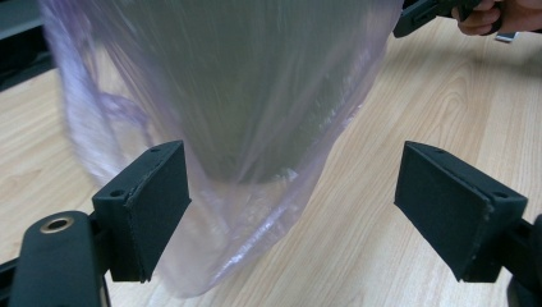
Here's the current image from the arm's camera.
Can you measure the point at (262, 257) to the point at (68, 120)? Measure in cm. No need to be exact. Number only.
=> 27
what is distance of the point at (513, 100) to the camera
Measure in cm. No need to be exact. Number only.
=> 31
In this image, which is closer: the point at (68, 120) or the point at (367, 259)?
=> point at (367, 259)
